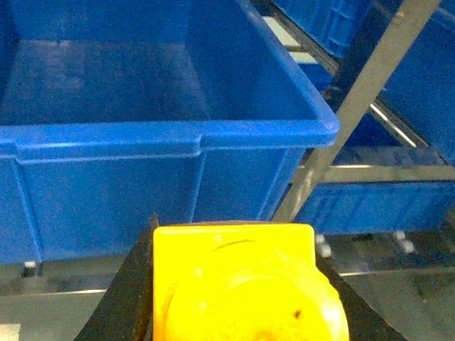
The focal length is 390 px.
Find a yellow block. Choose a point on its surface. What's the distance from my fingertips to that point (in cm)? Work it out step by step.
Where the fingertips would meet: pixel (217, 246), depth ≈ 10.0 cm
Yellow block: pixel (241, 310), depth ≈ 6.0 cm
Ahead = object depth − fingertip depth = 6.0 − 10.0 = -4.0 cm
Right of the fingertips ≈ 0.0 cm
Down from the fingertips ≈ 0.1 cm
Straight-line distance = √(ahead² + right² + down²) = √((-4.0)² + 0.0² + 0.1²) = 4.0 cm
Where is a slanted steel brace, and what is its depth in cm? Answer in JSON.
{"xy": [366, 70], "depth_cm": 41.5}
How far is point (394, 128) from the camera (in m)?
0.620
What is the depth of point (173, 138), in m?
0.261
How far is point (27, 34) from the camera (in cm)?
68.1
